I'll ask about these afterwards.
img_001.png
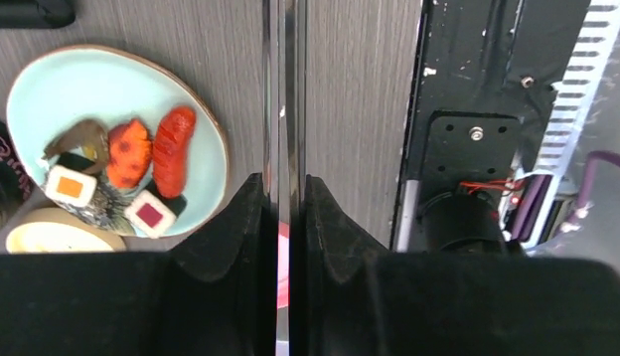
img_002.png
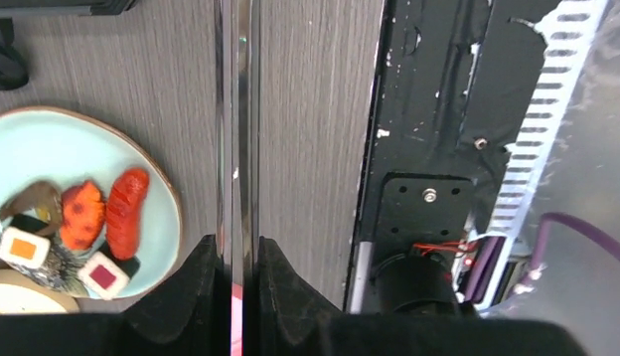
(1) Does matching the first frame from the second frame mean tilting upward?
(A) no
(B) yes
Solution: (A)
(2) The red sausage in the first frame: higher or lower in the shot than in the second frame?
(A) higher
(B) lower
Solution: (A)
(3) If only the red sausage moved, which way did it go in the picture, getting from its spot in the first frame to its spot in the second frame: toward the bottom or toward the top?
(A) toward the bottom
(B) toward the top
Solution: (A)
